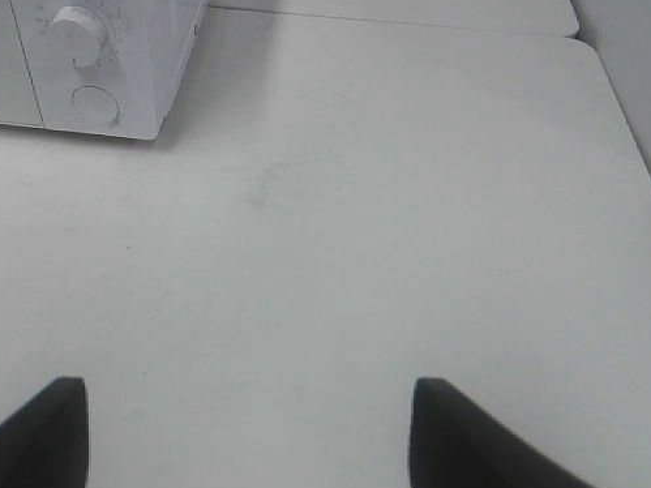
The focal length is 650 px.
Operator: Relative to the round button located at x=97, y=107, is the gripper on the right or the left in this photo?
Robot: right
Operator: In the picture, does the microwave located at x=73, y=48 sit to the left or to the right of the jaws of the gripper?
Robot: left
